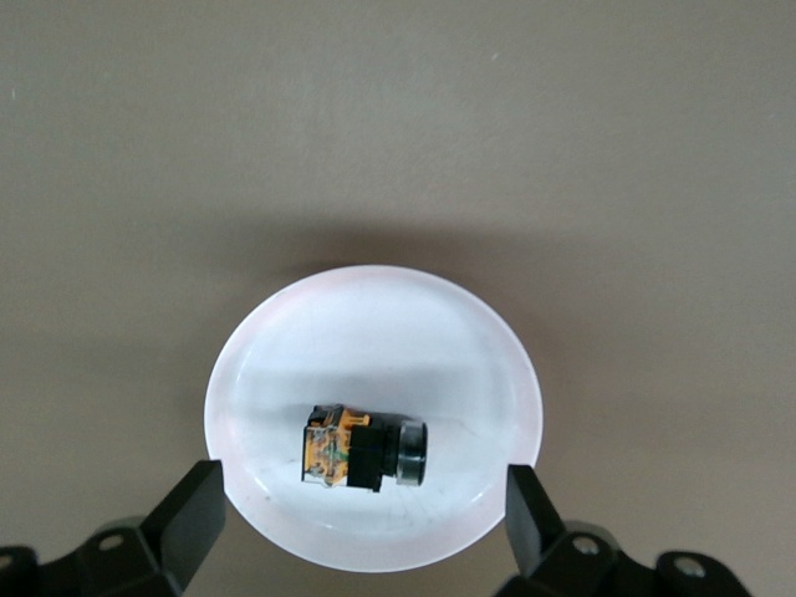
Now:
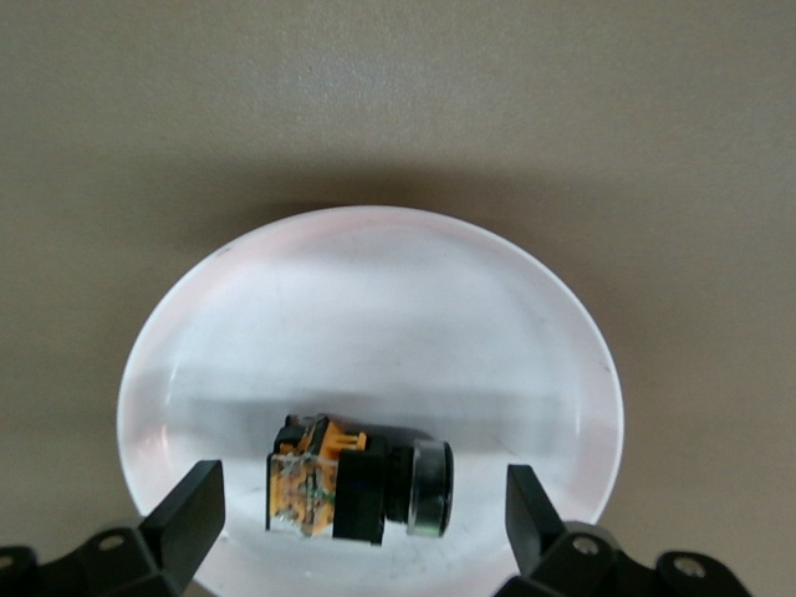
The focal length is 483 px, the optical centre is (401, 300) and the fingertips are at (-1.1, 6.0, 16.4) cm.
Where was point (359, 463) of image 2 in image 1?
[365, 435]
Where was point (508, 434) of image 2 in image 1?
[466, 417]
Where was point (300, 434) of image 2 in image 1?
[324, 416]
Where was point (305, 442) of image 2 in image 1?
[328, 420]
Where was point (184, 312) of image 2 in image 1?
[249, 335]
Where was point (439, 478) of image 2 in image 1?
[418, 445]
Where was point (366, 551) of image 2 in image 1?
[369, 496]
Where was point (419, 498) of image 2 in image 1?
[404, 459]
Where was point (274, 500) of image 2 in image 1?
[307, 459]
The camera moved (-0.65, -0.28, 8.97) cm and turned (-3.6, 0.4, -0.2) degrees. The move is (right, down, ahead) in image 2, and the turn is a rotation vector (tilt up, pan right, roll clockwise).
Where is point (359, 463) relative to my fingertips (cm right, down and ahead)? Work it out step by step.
In image 1: (365, 435)
Lens distortion: small
Corrected for the turn = (365, 435) rotated by (3.6, -0.4, 0.2) degrees = (362, 403)
Disparity in y = 403 - 463 = -60 px
Pixels from centre = 403 - 300 = 103 px
Depth = (focal length × move down - pixels from centre × move ahead) / disparity = (483 × (-0.28) - 103 × 8.97) / (-60) = (-135.24 - 923.91) / (-60) = -1059.15 / (-60) = 17.7 cm
Right of the camera = (x - centre x) × depth / focal length = (359 - 401) × 17.7 / 483 = -1.5 cm
Down from the camera = (y - centre y) × depth / focal length = (463 - 300) × 17.7 / 483 = 6.0 cm
From the fingertips = (right, down, depth) - fingertips = (-1.5, 6.0, 17.7) - (-1.1, 6.0, 16.4) = (-0.4, 0.0, 1.3) cm
Between the fingers? maybe
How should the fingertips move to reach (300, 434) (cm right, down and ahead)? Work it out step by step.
In image 1: (324, 416)
Lens distortion: small
Corrected for the turn = (324, 416) rotated by (3.6, -0.4, 0.2) degrees = (321, 384)
Disparity in y = 384 - 434 = -50 px
Pixels from centre = 384 - 300 = 84 px
Depth = (focal length × move down - pixels from centre × move ahead) / disparity = (483 × (-0.28) - 84 × 8.97) / (-50) = (-135.24 - 753.48) / (-50) = -888.72 / (-50) = 17.8 cm
Right of the camera = (x - centre x) × depth / focal length = (300 - 401) × 17.8 / 483 = -3.7 cm
Down from the camera = (y - centre y) × depth / focal length = (434 - 300) × 17.8 / 483 = 4.9 cm
From the fingertips = (right, down, depth) - fingertips = (-3.7, 4.9, 17.8) - (-1.1, 6.0, 16.4) = (-2.6, -1.1, 1.4) cm
Between the fingers? no
